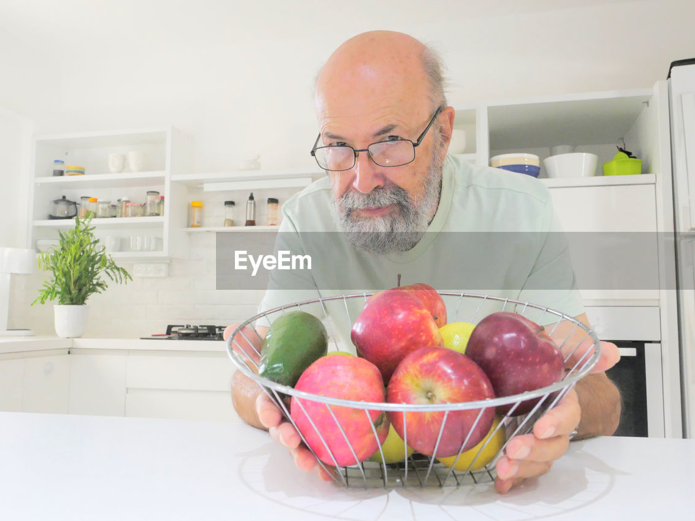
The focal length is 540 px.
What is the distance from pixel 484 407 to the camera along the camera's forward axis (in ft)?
1.27

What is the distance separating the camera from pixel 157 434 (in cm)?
66

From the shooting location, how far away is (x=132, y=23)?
3211 millimetres

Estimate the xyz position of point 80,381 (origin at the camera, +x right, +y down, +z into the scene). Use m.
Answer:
(-1.36, 0.62, 2.74)

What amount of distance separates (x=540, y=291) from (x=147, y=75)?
330 cm

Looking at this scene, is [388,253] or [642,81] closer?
[388,253]

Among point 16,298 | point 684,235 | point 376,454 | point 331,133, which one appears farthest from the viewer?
point 16,298

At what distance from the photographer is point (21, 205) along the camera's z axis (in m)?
3.46

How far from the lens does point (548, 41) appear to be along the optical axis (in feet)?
10.1

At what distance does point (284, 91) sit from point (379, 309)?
313 cm

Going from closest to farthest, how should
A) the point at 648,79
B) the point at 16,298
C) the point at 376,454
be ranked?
the point at 376,454, the point at 648,79, the point at 16,298

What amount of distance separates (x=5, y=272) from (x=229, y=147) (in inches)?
57.2

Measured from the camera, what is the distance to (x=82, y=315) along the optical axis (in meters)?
2.89

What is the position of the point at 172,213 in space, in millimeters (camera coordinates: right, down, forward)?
(-1035, -279, 3177)

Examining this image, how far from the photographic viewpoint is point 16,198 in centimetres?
345

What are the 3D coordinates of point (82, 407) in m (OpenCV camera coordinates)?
(-1.33, 0.74, 2.70)

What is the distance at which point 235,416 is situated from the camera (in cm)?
258

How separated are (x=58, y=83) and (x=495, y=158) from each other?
3039 millimetres

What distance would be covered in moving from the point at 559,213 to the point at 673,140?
21.7 inches

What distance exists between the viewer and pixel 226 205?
10.7 feet

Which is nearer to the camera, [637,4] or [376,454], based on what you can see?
[376,454]

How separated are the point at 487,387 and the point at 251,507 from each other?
8.1 inches
